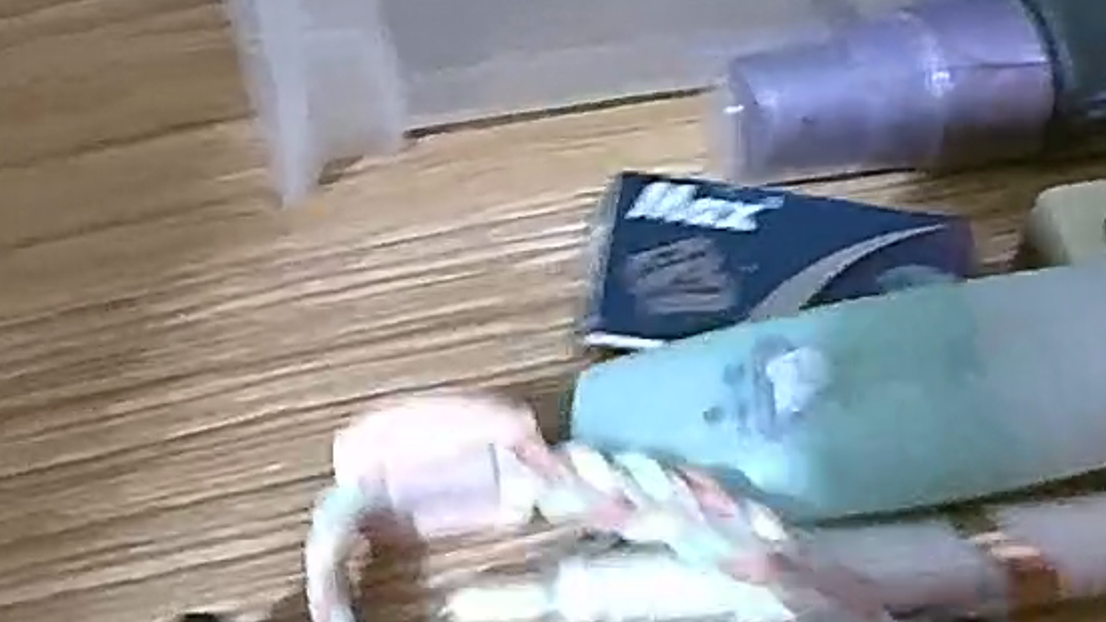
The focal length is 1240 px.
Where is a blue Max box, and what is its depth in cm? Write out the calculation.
Pixel: (685, 257)
Edge pixels: (591, 260), (974, 260)
Size in the image = 974 - 591 = 383 px
True size ~ 4.9 cm
Depth = focal length * true size / size in the image = 1240 * 4.9 / 383 = 15.9 cm
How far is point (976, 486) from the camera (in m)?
0.122
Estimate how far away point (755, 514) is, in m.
0.120
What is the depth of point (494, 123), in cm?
17.4
